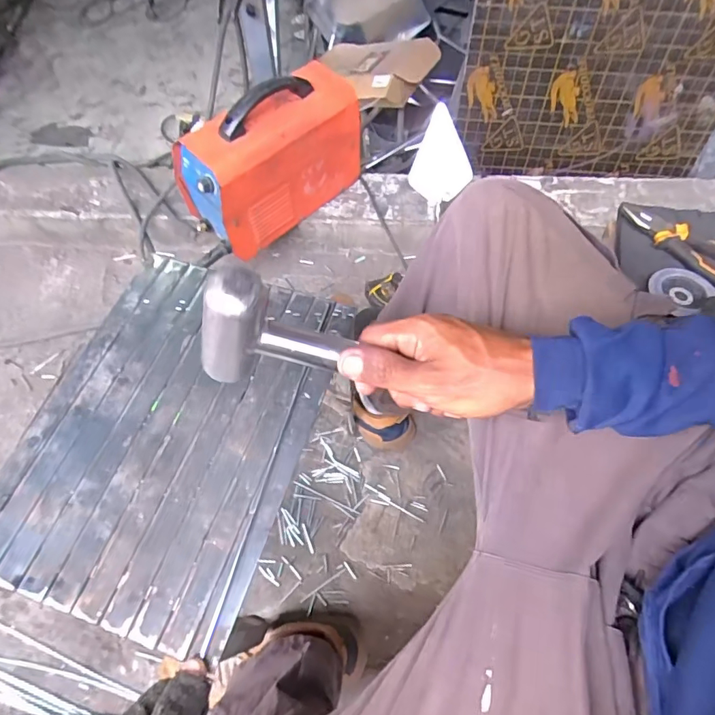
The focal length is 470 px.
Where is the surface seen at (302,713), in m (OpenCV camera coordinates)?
(-0.054, 0.346, 0.454)

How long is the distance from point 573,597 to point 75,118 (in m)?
2.03

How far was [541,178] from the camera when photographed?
99.0 cm

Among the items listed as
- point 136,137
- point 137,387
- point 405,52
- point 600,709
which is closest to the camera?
point 600,709

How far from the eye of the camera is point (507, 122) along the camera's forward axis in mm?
1012

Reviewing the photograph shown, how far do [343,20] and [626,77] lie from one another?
93.8 centimetres

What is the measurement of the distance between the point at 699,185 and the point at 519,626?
1081 mm

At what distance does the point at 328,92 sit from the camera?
2.649 feet

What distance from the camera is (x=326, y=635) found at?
622 mm

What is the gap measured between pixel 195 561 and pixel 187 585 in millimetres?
19

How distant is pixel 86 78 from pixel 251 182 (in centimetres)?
152.9

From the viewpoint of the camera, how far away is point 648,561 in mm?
347

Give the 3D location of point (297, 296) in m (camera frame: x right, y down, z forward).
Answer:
(-0.066, -0.067, 0.513)

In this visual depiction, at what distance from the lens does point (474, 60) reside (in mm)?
911

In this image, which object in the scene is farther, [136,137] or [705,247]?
[136,137]

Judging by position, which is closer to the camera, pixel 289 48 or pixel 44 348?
pixel 44 348

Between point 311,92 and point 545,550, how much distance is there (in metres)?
0.79

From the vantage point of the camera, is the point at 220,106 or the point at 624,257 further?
the point at 220,106

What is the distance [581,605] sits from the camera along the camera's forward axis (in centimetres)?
31.4

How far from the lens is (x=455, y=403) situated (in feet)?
0.99

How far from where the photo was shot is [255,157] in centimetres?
75.7

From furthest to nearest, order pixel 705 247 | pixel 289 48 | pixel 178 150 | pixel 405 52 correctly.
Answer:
pixel 289 48 → pixel 405 52 → pixel 178 150 → pixel 705 247

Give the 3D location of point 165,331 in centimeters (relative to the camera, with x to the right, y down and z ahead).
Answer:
(-20.4, -2.8, 49.4)
